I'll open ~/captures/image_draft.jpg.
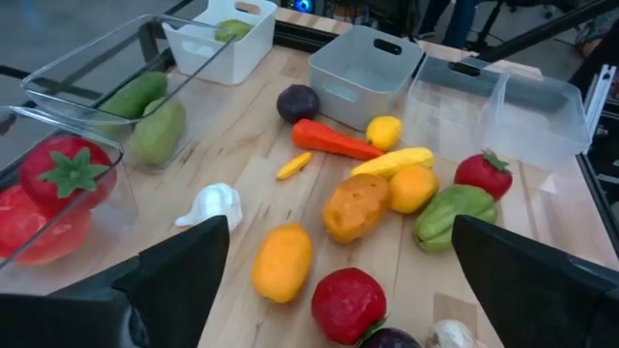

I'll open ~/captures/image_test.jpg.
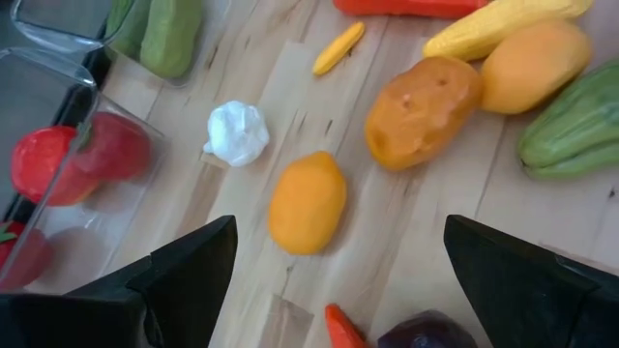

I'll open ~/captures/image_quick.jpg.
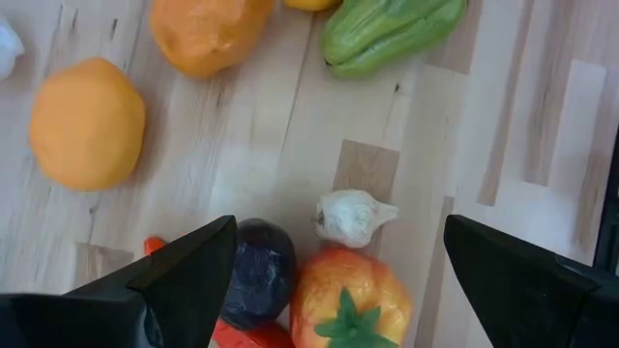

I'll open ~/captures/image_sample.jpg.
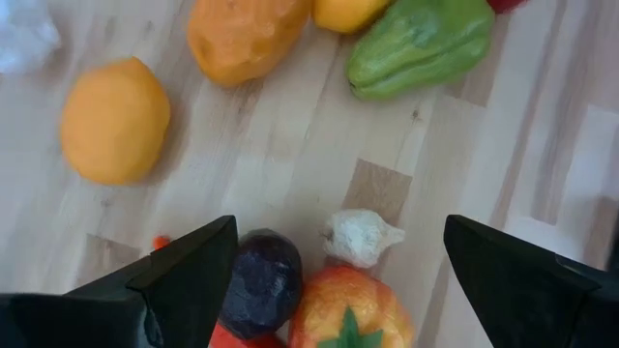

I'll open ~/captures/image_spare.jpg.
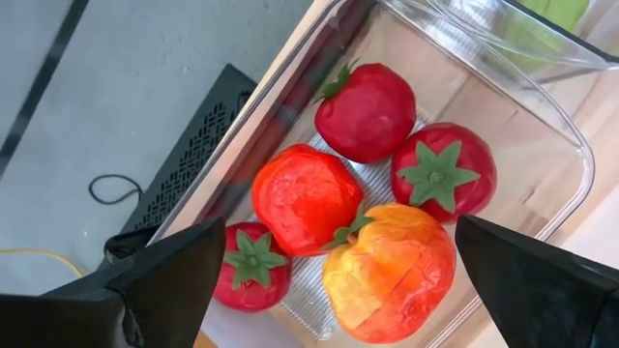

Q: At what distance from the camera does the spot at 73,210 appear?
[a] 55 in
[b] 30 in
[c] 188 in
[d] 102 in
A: a
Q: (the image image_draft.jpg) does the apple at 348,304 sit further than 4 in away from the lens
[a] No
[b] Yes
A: b
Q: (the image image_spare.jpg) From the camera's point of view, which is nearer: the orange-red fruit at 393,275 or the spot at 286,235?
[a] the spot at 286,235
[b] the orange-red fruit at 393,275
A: b
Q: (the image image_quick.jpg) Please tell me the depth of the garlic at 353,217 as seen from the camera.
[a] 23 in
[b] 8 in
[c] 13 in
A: b
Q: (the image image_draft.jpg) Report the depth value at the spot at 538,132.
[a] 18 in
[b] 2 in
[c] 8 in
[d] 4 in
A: a
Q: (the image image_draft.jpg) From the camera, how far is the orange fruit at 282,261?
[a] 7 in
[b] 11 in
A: b
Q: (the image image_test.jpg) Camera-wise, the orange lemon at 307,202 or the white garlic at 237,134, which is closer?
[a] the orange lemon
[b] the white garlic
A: a
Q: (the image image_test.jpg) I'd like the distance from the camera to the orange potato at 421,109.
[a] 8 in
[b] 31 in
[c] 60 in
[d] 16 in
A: a
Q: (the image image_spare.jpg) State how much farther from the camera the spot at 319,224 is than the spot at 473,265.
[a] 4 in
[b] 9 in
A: a
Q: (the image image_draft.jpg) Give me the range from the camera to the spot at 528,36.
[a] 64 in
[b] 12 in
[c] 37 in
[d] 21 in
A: d
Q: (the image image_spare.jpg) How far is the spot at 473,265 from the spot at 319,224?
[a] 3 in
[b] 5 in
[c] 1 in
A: b
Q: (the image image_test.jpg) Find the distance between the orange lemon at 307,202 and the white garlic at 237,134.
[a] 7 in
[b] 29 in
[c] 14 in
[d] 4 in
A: d
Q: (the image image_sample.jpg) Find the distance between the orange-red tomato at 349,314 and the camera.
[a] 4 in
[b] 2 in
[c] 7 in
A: c
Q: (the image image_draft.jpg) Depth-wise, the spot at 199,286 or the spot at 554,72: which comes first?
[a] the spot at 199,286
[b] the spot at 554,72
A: a
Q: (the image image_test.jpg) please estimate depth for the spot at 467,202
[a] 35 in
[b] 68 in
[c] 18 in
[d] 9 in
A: d
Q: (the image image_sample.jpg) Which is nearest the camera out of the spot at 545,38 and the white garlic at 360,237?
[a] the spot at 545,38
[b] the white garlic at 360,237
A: b
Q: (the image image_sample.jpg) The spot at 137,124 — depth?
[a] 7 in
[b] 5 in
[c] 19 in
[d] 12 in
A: a
